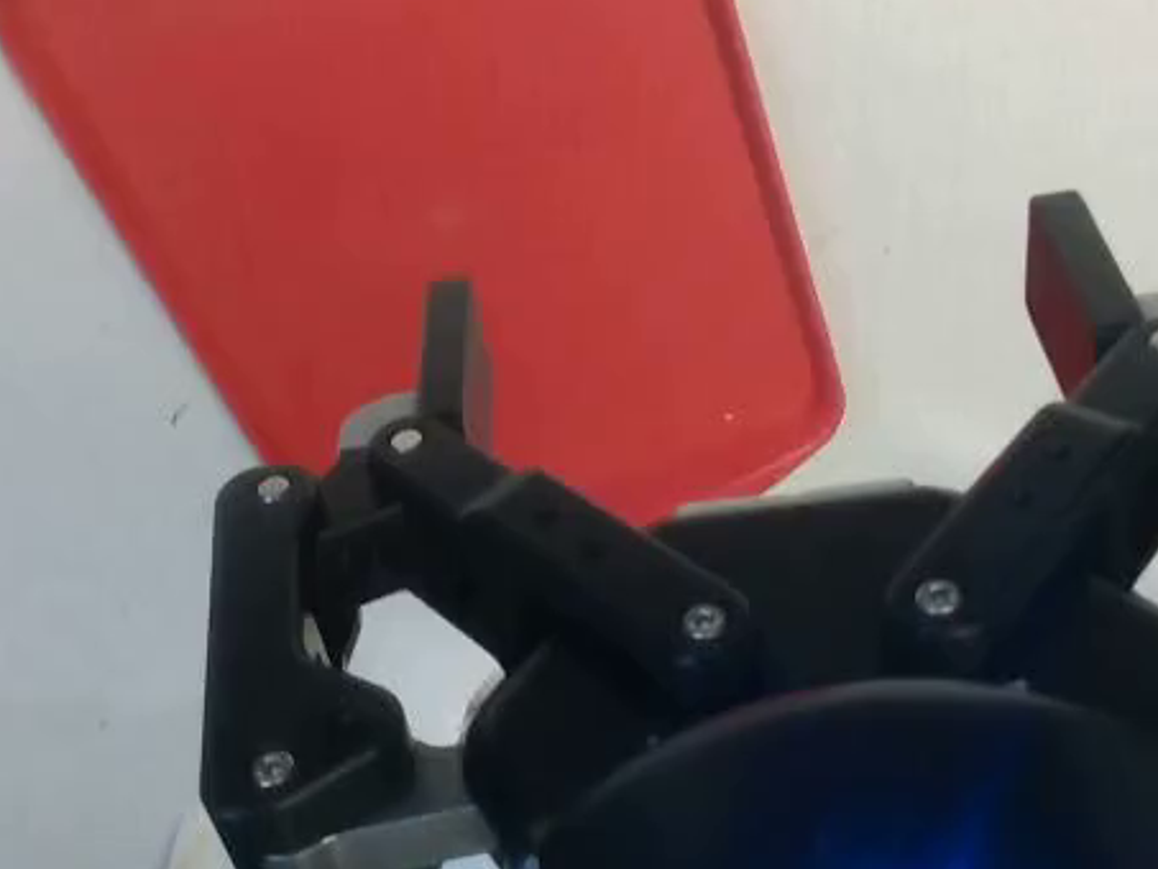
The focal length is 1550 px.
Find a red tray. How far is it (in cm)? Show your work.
Position in the image: (346, 67)
Edges: (129, 244), (749, 70)
Apparent size = sqrt((749 - 129)**2 + (244 - 70)**2) = 644 px
Real size ~ 25.8 cm
Depth = focal length * real size / apparent size = 1550 * 25.8 / 644 = 62.1 cm
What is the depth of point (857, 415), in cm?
73.5
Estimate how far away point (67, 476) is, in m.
0.722
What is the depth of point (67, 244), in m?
0.643
